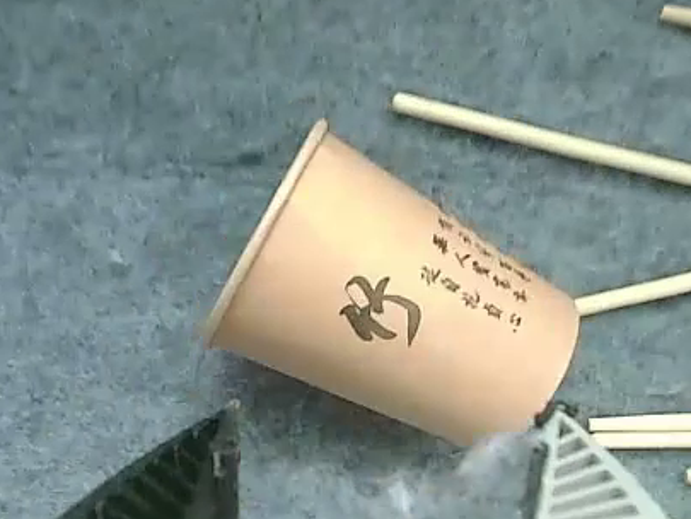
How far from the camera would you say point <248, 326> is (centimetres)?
Point <248, 326> sits about 19.5 centimetres away.
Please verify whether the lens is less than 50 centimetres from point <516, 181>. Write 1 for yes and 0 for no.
1
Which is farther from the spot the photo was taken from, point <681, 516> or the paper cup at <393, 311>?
Point <681, 516>, it's more distant.
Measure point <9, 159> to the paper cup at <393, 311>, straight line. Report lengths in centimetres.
Roughly 16.4 centimetres.
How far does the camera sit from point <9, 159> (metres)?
Roughly 0.275 metres from the viewpoint.
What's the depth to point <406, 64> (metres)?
The depth is 0.259 metres.
